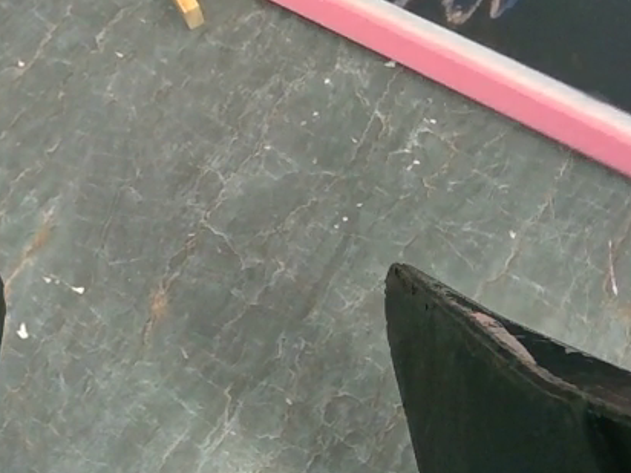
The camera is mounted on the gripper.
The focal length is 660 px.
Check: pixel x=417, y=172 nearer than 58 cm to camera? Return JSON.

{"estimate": true}

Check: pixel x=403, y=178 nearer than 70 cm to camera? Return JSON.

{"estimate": true}

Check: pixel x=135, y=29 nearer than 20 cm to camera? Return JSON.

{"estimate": false}

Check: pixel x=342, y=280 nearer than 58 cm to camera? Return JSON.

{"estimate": true}

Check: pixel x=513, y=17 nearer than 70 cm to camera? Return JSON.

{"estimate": true}

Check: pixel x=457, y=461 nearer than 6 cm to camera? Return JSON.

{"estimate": false}

